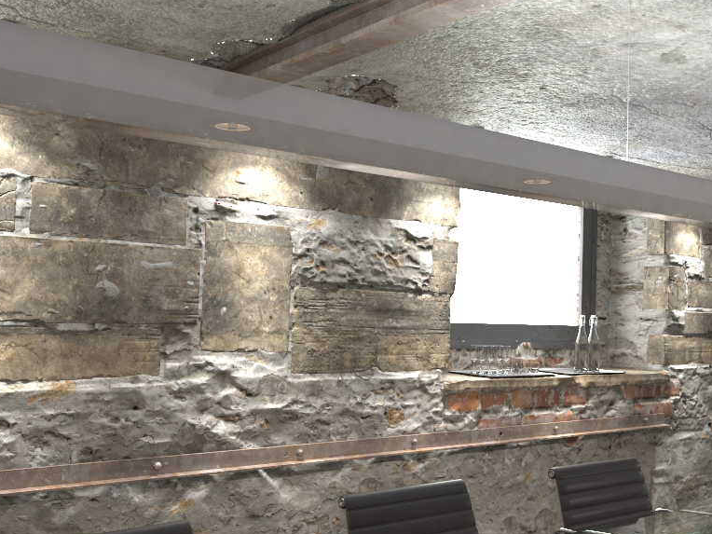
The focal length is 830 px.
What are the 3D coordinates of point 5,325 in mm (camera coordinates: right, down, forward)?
(-1067, 178, 2564)

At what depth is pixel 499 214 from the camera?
438cm

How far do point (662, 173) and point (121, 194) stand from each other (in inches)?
67.7

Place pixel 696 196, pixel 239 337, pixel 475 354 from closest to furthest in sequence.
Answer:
pixel 696 196, pixel 239 337, pixel 475 354

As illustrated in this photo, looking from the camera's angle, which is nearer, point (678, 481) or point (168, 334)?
point (168, 334)

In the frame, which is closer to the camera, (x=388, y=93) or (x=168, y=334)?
(x=168, y=334)

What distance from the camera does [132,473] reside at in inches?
108

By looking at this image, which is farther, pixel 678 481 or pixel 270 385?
pixel 678 481

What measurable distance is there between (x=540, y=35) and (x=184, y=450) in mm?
1800

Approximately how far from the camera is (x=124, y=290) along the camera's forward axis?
9.10 feet

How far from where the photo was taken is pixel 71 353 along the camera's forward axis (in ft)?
8.79

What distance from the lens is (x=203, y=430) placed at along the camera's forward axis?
292cm

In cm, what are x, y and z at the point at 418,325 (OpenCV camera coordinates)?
(27, 25, 352)

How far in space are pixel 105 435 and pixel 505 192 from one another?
166 cm

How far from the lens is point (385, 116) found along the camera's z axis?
1497mm

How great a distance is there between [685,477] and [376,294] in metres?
2.44

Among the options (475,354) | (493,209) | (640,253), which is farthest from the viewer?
(640,253)

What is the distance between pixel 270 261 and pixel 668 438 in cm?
273

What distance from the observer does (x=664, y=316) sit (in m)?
4.63

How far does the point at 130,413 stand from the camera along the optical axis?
9.12ft

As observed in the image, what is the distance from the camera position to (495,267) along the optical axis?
14.3 ft

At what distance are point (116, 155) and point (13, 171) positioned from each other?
0.33 meters

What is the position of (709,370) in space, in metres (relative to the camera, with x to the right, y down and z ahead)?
(2.10, 0.61, 4.83)
